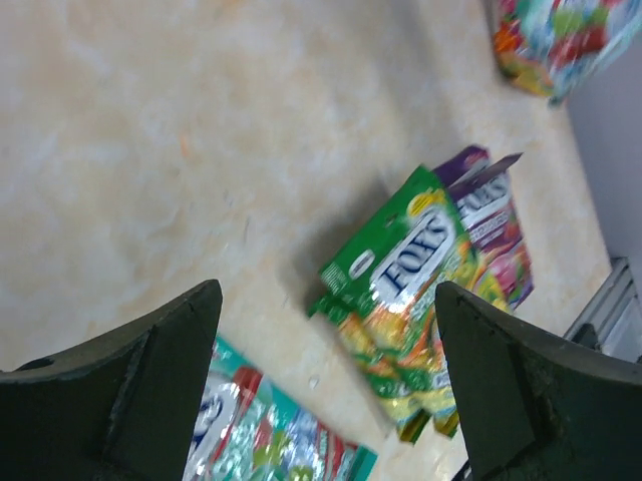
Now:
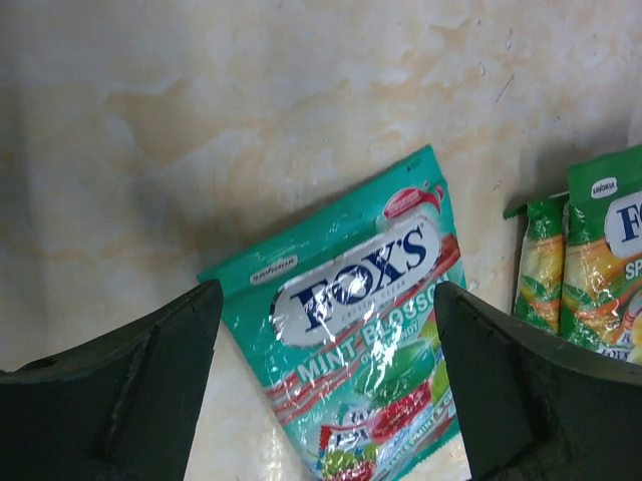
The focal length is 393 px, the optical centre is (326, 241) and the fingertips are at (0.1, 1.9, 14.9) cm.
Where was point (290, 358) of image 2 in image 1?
out of view
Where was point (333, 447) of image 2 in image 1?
out of view
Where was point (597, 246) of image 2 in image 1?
[378, 310]
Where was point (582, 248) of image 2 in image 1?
[370, 316]
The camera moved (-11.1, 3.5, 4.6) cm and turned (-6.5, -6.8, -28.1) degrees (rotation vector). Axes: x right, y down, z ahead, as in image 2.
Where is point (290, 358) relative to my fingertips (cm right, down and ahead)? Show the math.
Match in image 1: out of view, so can't triangulate
Estimated depth: about 17.9 cm
Right of the camera = (x - centre x) * depth / focal length = (290 - 326) * 17.9 / 393 = -1.6 cm
Down from the camera = (y - centre y) * depth / focal length = (358 - 241) * 17.9 / 393 = 5.3 cm
From the fingertips = (right, down, depth) - fingertips = (-1.6, 5.3, 17.9) - (0.1, 1.9, 14.9) = (-1.7, 3.4, 3.0) cm
Between the fingers? no
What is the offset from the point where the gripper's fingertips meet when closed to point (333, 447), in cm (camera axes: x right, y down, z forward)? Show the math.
Match in image 1: out of view, so can't triangulate
Estimated depth: about 19.8 cm
Right of the camera = (x - centre x) * depth / focal length = (333 - 326) * 19.8 / 393 = 0.4 cm
Down from the camera = (y - centre y) * depth / focal length = (447 - 241) * 19.8 / 393 = 10.4 cm
From the fingertips = (right, down, depth) - fingertips = (0.4, 10.4, 19.8) - (0.1, 1.9, 14.9) = (0.3, 8.5, 4.9) cm
Between the fingers? no
